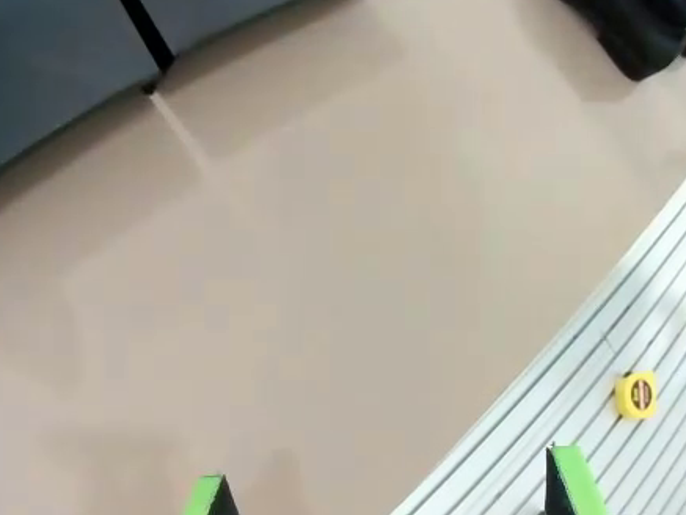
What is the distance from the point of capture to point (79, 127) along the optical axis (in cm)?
40.2

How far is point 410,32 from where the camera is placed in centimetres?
52.2

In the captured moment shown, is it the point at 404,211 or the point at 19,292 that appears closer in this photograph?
the point at 19,292

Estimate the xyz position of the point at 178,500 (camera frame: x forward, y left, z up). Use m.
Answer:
(0.352, 0.114, -0.161)

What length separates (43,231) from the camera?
14.73 inches

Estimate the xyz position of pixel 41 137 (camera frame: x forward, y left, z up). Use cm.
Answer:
(33.0, 19.5, 8.1)

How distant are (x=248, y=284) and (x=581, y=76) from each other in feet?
1.441

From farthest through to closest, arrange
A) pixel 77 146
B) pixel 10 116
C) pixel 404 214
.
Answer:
pixel 404 214, pixel 77 146, pixel 10 116

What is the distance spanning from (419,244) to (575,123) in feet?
0.803

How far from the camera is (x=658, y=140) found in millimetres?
601

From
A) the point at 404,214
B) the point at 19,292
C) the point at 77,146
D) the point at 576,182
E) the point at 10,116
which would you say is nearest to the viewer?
the point at 10,116

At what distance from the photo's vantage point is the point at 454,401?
1.415ft

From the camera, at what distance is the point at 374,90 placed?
0.490m

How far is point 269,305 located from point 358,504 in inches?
6.27

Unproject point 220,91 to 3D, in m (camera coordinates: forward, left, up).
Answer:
(0.445, 0.100, 0.135)

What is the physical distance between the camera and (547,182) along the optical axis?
20.54 inches

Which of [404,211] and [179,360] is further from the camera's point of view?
[404,211]

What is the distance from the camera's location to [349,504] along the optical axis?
38.5 centimetres

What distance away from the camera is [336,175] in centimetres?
45.5

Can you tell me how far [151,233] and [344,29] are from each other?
0.842 ft

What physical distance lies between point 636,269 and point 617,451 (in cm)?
25.1

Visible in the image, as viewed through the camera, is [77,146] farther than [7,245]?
Yes

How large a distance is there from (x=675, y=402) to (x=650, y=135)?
0.368 meters
